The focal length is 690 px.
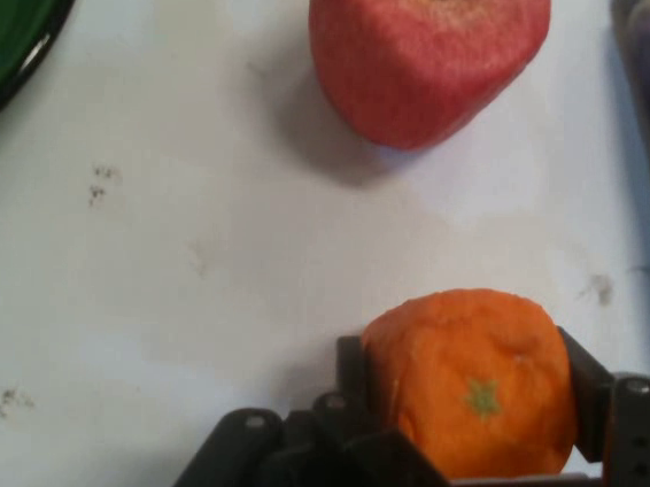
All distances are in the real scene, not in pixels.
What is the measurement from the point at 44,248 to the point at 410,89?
127mm

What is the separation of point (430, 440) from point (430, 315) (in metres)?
0.031

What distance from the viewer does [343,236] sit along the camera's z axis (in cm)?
24.2

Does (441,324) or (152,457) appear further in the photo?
(152,457)

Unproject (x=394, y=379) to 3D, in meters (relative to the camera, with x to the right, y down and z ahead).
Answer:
(0.015, 0.030, 0.154)

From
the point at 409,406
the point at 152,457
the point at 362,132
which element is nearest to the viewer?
the point at 409,406

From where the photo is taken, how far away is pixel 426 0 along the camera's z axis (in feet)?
0.678

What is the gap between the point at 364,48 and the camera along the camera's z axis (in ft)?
0.684

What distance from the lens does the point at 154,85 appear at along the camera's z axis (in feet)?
0.806

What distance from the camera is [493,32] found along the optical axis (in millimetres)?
208

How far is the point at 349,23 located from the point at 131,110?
84mm

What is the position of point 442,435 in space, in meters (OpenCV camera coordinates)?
(0.025, 0.040, 0.145)

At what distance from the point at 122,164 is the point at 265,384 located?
8.9 cm

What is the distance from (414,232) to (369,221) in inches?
0.65

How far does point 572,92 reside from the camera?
26.9cm

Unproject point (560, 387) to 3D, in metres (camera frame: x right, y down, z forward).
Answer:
(0.052, 0.032, 0.154)

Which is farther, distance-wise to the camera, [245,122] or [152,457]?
[245,122]

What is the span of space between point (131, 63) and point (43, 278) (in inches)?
3.19

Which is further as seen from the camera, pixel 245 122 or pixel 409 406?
pixel 245 122

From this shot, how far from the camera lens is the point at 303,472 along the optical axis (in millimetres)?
129

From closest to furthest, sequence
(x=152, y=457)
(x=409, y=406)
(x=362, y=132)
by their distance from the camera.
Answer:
(x=409, y=406) < (x=152, y=457) < (x=362, y=132)

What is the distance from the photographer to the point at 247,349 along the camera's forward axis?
227 millimetres

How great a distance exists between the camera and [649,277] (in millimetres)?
254
